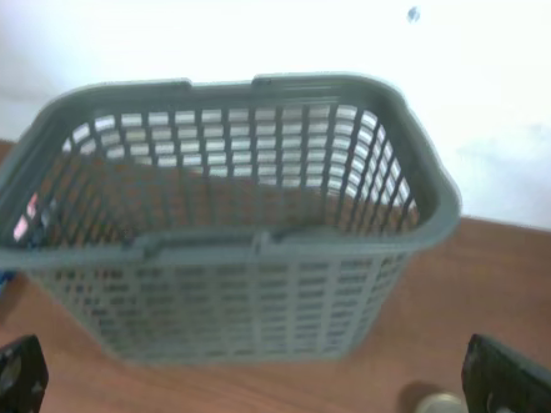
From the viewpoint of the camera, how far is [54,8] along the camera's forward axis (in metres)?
0.672

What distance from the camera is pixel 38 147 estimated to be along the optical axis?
1.417 ft

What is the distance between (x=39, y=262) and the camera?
31.1cm

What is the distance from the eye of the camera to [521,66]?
0.552 meters

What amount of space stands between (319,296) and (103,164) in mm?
363

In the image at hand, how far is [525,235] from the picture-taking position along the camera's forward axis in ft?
2.307

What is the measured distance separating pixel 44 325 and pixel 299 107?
48.2 cm

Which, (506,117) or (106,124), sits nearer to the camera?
(106,124)

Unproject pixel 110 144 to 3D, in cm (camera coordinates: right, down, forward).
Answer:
(-22.9, -8.7, 55.2)

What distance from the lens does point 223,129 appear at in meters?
0.562

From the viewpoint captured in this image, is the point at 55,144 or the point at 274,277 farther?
the point at 55,144

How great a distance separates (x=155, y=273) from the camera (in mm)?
339

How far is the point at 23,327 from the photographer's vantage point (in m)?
0.575

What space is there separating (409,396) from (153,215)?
44.6 centimetres

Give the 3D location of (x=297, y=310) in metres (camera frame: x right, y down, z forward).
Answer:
(0.022, 0.102, 0.401)

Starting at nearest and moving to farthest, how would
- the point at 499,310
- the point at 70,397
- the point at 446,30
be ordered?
the point at 70,397
the point at 446,30
the point at 499,310

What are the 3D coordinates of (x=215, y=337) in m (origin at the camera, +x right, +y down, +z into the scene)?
(-0.068, 0.148, 0.453)

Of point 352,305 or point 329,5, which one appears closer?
point 352,305

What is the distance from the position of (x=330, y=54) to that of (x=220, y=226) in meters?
0.318

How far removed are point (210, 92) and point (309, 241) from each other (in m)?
0.291

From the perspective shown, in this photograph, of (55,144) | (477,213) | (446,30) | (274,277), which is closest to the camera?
(274,277)

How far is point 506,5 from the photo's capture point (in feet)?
1.669

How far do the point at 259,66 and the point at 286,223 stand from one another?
0.846 feet
